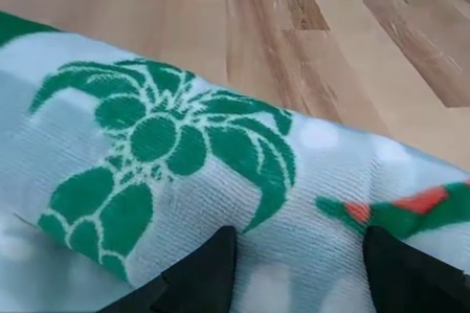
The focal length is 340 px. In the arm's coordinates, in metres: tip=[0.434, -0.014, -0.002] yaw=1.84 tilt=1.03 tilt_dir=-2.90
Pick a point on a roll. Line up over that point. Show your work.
Roll: pixel (291, 226)
Spot straight below the gripper: (304, 250)
Gap right in the picture ≈ -0.004 m
Gap up in the picture ≈ 0.006 m
Picture right, in the arm's axes = (cos(yaw), sin(yaw)) = (cos(1.84), sin(1.84)) = (-0.266, 0.964)
Picture up, in the arm's axes = (-sin(yaw), cos(yaw)) = (-0.964, -0.266)
Move = gap right × picture right + gap up × picture up = -0.004 × (-0.266, 0.964) + 0.006 × (-0.964, -0.266) = (-0.005, -0.005) m
Target = tip + move = (0.434, -0.014) + (-0.005, -0.005) = (0.429, -0.019) m
Distance to move = √((-0.005)² + (-0.005)²) = 0.007 m
Already lined up (within 0.02 m)? 0.007 < 0.02, so yes
